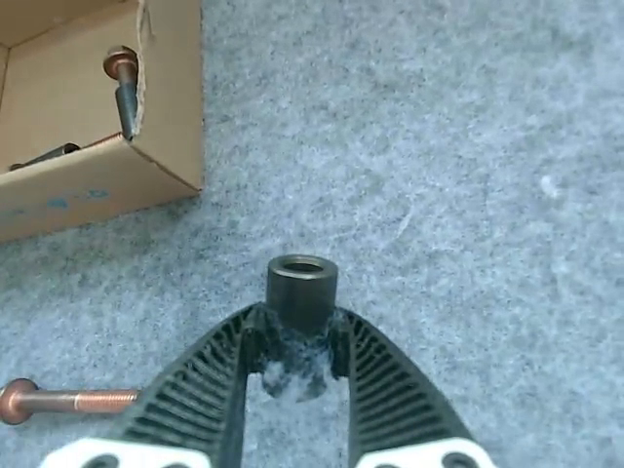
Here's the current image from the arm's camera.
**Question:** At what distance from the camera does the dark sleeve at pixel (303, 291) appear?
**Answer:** 10.7 centimetres

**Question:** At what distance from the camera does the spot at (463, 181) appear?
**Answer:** 17.1 centimetres

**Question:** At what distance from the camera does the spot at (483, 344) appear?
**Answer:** 15.2 centimetres

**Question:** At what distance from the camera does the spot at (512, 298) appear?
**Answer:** 15.3 centimetres

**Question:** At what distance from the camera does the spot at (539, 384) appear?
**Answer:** 14.3 centimetres

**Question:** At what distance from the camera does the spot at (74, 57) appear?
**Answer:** 26.7 centimetres

